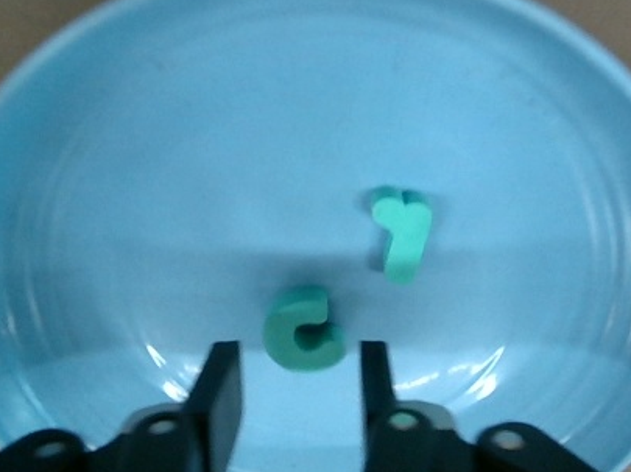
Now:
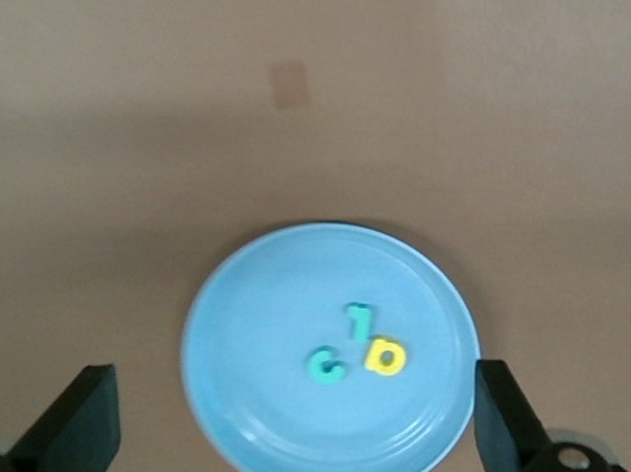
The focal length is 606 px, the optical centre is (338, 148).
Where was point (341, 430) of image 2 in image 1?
[342, 442]
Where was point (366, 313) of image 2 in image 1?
[419, 217]
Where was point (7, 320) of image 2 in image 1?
out of view
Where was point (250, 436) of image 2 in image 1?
hidden
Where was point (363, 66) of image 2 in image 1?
out of view
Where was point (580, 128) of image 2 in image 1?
out of view
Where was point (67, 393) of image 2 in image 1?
on the gripper
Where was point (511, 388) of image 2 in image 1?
on the gripper
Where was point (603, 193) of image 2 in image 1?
out of view
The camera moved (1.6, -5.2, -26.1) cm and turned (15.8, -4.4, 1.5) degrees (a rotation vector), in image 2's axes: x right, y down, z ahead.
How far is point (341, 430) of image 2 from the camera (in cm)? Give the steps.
Match in image 1: (342, 442)
Lens distortion: small
With the camera's turn undone = (342, 442) rotated by (-15.8, 4.4, -1.5) degrees = (406, 689)
Disparity in y = 689 - 430 = 259 px
Pixels from centre = 689 - 148 = 541 px
Depth = (focal length × move down - pixels from centre × move ahead) / disparity = (606 × (-5.2) - 541 × (-26.1)) / 259 = (-3151.2 - (-14120.1)) / 259 = 10968.9 / 259 = 42.4 cm
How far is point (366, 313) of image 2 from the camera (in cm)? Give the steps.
Match in image 1: (419, 217)
Lens distortion: small
With the camera's turn undone = (419, 217) rotated by (-15.8, 4.4, -1.5) degrees = (479, 396)
Disparity in x = 479 - 366 = 113 px
Pixels from centre = 479 - 338 = 141 px
Depth = (focal length × move right - pixels from centre × move ahead) / disparity = (606 × 1.6 - 141 × (-26.1)) / 113 = (969.6 - (-3680.1)) / 113 = 4649.7 / 113 = 41.1 cm
